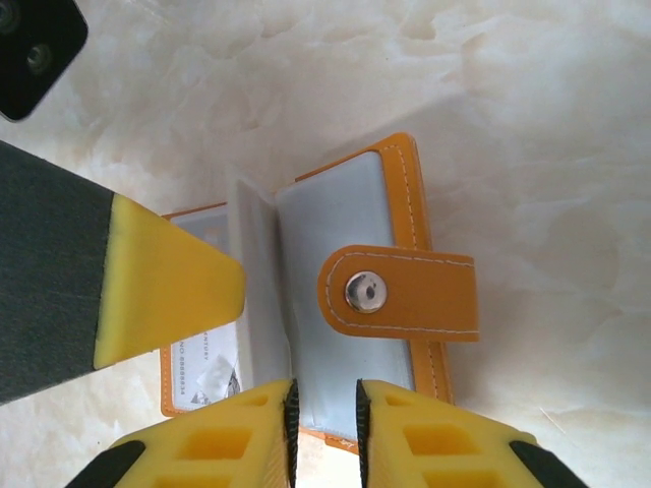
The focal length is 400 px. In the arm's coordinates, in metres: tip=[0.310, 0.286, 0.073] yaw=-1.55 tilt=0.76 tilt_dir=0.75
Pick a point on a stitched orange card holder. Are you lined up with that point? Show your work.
Stitched orange card holder: pixel (402, 193)
Going straight down, the gripper lands at: (387, 372)
Offset right in the image ≈ 0.009 m
Offset up in the image ≈ 0.053 m
Image right, in the arm's axes = (cos(yaw), sin(yaw)) = (cos(-1.55), sin(-1.55)) = (0.021, -1.000)
Image up, in the arm's axes = (-sin(yaw), cos(yaw)) = (1.000, 0.021)
Move = offset right * image right + offset up * image up = 0.009 * (0.021, -1.000) + 0.053 * (1.000, 0.021) = (0.053, -0.008) m
Target = tip + move = (0.310, 0.286) + (0.053, -0.008) = (0.363, 0.278) m
Distance to move = sqrt(0.053^2 + (-0.008)^2) = 0.054 m
Lined up (within 0.02 m)? 0.054 >= 0.02, so no
